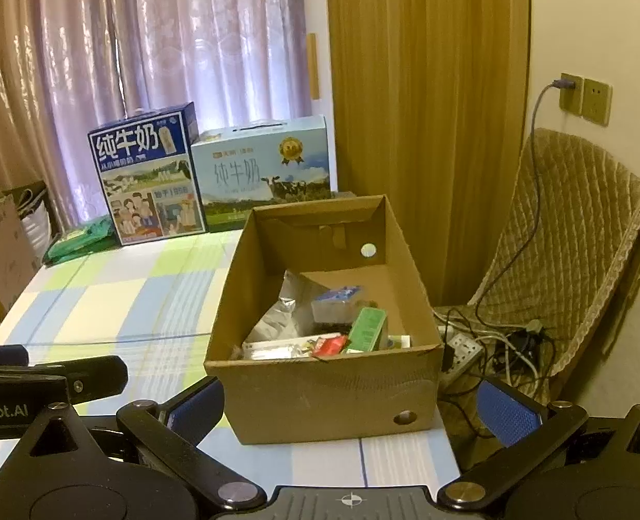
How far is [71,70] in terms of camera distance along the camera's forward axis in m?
1.349

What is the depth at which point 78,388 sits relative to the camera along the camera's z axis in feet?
0.454

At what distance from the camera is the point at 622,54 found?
47.7 centimetres

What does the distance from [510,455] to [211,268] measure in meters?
0.687

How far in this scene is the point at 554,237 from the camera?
72.3 centimetres

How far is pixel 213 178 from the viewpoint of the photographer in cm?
76.0

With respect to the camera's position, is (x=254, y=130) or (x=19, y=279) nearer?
(x=254, y=130)

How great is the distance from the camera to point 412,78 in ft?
2.645

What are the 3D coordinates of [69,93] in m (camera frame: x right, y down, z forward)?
(-1.163, -0.781, 1.400)

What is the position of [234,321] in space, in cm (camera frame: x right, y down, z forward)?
(-9.8, 6.9, 43.2)

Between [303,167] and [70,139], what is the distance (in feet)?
4.729

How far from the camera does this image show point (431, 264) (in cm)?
108.3

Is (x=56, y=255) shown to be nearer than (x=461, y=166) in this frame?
Yes

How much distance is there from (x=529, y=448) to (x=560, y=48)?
0.932 meters

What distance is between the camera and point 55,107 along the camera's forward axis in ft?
4.624

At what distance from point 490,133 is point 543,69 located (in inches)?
8.96

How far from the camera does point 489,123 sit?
0.875 m

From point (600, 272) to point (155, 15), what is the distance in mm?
1788

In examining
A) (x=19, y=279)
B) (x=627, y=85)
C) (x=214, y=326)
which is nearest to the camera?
(x=214, y=326)

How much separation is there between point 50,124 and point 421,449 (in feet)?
6.398

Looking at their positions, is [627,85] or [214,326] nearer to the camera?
[214,326]

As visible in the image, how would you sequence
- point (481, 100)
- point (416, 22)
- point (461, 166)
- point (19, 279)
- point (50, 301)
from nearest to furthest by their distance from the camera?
point (50, 301) → point (416, 22) → point (481, 100) → point (461, 166) → point (19, 279)

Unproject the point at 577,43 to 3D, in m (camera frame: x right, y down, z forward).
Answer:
(0.531, -0.478, 0.596)
